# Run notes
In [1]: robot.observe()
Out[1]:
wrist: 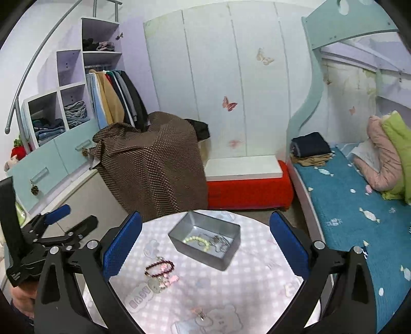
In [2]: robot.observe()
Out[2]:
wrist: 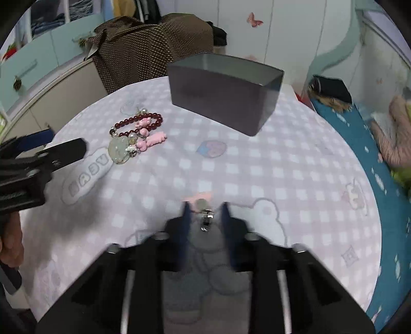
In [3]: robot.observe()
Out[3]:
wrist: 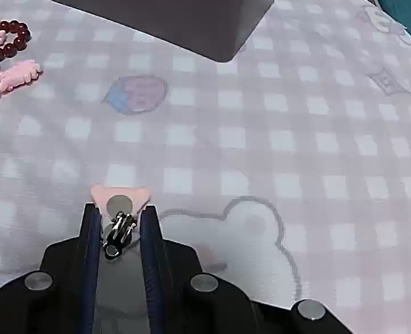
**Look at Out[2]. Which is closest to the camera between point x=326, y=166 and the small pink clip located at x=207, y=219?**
The small pink clip located at x=207, y=219.

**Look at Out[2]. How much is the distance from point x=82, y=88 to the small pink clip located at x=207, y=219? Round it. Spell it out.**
Thirty-five inches.

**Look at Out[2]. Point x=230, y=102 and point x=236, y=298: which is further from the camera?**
Point x=230, y=102.

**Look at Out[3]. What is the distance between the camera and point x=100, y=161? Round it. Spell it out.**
Six inches.

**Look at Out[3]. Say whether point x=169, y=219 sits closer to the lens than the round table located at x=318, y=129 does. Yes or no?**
Yes.

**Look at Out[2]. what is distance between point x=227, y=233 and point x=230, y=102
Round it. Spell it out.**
Six inches.

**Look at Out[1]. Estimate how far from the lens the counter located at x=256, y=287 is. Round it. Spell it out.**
Ten inches.

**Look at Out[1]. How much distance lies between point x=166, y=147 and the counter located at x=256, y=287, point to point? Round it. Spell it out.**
Twenty-eight inches.

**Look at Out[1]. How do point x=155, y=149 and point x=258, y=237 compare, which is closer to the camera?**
Point x=258, y=237.

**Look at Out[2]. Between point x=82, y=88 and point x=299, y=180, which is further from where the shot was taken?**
Point x=82, y=88.

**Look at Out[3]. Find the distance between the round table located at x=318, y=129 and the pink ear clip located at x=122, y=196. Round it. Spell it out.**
Four inches.

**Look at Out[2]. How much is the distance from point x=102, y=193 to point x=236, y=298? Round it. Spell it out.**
Six inches.

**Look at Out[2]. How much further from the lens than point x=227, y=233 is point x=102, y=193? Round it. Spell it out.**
Two inches.

